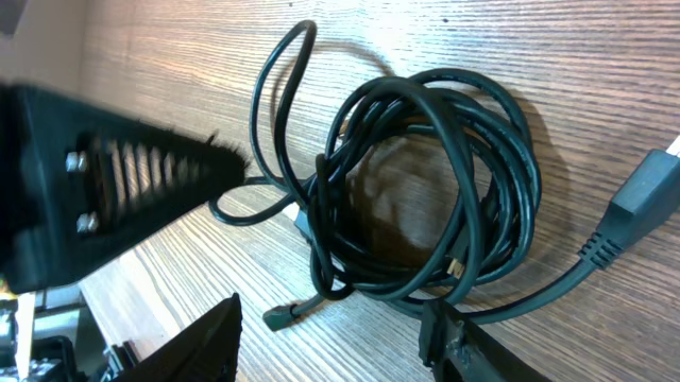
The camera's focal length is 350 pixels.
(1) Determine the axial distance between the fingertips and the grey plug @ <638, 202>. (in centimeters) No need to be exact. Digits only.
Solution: 2
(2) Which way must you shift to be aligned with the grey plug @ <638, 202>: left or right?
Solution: right
